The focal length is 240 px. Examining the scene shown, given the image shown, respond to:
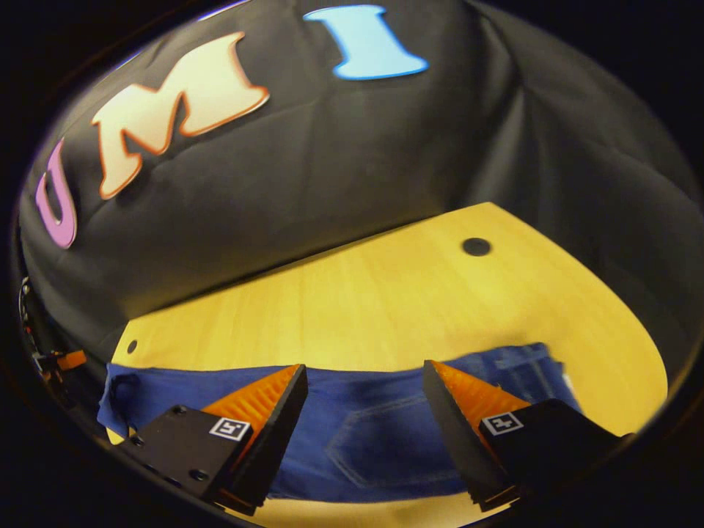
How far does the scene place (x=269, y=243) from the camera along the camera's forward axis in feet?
1.34

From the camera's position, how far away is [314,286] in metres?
0.38

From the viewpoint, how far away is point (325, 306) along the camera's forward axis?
0.34 metres

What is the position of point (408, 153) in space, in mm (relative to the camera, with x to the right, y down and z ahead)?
(98, -226, 372)

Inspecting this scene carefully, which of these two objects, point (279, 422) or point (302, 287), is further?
point (302, 287)

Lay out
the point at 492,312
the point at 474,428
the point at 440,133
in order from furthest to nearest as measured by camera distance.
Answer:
the point at 440,133
the point at 492,312
the point at 474,428

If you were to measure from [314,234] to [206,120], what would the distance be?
312 mm

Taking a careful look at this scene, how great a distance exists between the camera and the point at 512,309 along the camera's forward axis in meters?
0.24

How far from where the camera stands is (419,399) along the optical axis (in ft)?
0.58

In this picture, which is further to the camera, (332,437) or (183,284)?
(183,284)

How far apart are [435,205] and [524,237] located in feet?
0.63

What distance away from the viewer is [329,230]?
0.42 meters

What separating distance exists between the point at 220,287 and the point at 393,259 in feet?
1.19

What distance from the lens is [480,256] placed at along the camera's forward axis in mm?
332

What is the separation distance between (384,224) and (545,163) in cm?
50.6

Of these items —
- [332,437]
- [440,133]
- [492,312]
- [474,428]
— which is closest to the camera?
[474,428]

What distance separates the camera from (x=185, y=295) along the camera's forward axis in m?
0.44

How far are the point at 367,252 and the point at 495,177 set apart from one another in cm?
38.2

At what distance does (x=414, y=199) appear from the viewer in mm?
426

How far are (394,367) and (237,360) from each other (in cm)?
22.5

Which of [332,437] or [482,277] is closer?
[332,437]

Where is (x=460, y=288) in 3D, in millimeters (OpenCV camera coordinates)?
(147, 37, 293)

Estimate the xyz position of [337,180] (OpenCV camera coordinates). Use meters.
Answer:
(-0.025, -0.158, 0.369)
